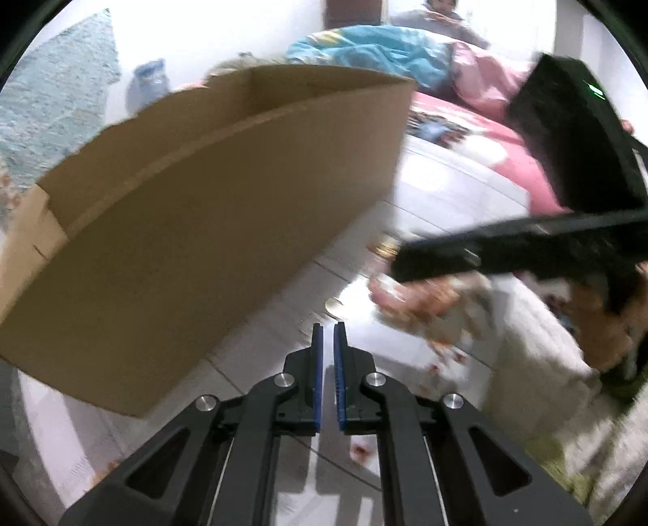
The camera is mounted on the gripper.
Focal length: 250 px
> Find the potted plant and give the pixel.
Potted plant not found.
> How much is the distance from the pink bedspread at (504,165) to the point at (370,86)? No need to be exact. Say it as you would aloud.
Twenty-two centimetres.
> How far from the camera would you say the point at (434,118) is? No need to be exact. Say it as you would aloud.
Thirty-one centimetres.
